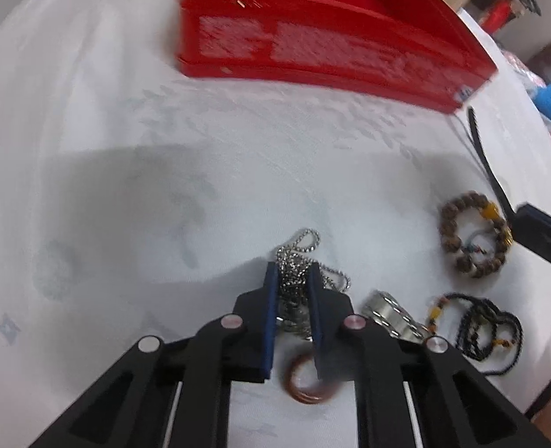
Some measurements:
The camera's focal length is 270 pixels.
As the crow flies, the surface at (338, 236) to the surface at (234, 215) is 5.6 centimeters.
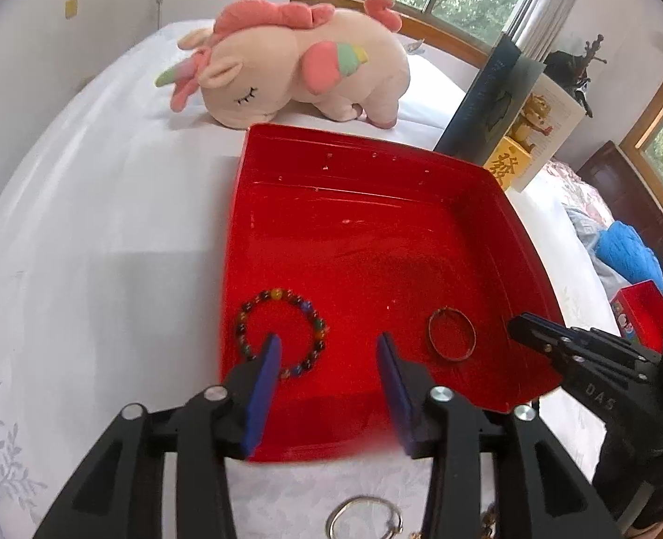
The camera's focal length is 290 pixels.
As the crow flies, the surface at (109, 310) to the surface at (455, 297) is 29.2 centimeters.
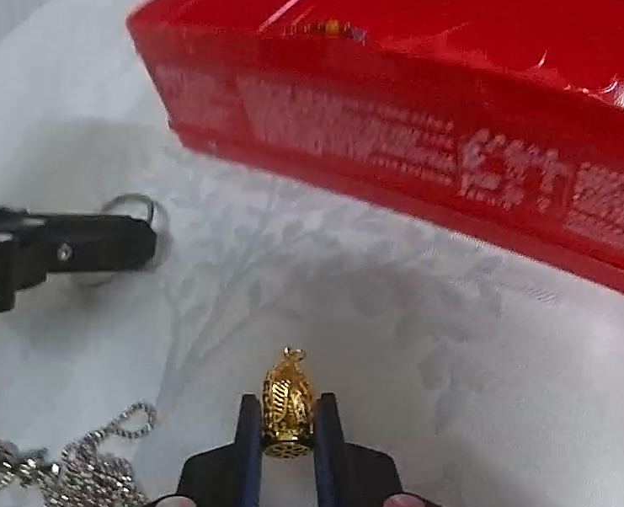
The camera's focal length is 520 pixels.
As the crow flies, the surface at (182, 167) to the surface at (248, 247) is 6.3 centimeters.
